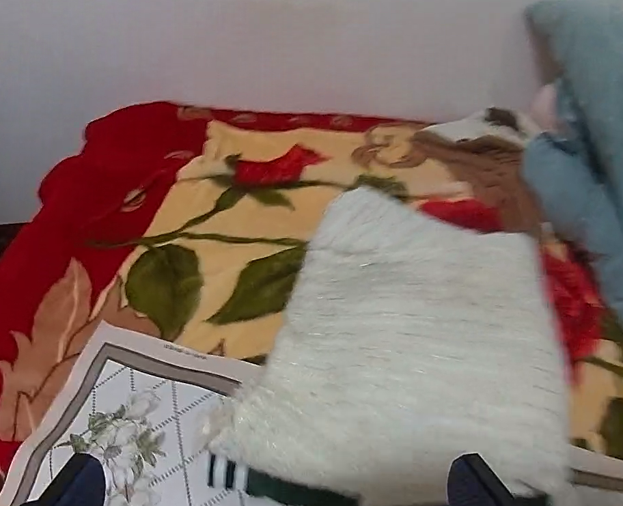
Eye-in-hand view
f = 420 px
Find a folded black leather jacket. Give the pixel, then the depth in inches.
folded black leather jacket not visible

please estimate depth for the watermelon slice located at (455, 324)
watermelon slice not found

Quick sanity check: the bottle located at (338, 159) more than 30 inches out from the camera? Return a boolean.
not in view

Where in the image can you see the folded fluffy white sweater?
(414, 349)

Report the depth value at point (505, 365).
11.8 inches

